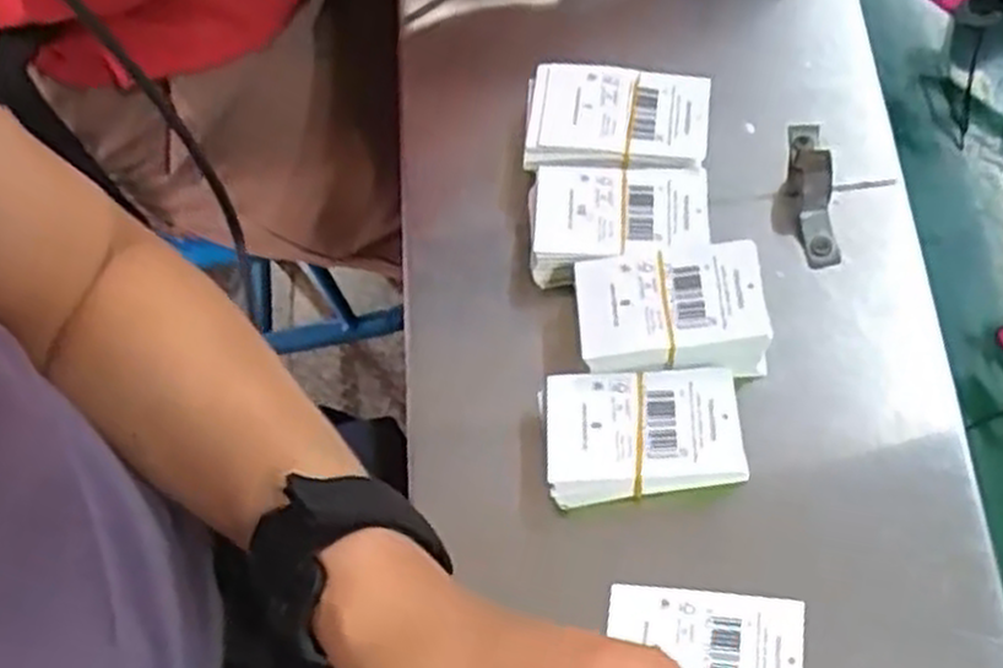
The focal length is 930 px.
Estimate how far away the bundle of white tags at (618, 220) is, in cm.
42.8
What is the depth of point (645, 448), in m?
0.379
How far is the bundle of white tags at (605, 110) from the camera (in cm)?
44.5
